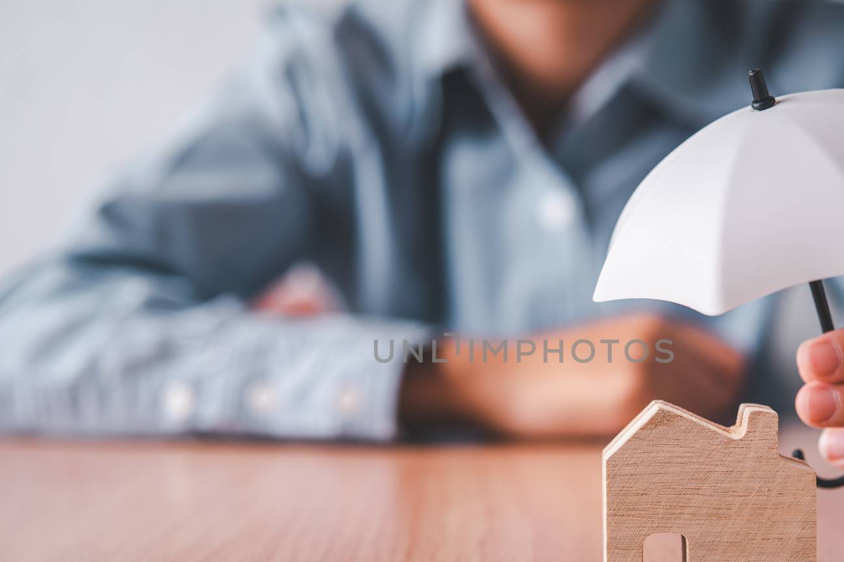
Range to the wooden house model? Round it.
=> Estimated at 34 centimetres.
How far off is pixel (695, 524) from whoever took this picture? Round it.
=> Close to 34 centimetres.
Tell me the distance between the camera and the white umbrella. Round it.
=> Close to 30 centimetres.
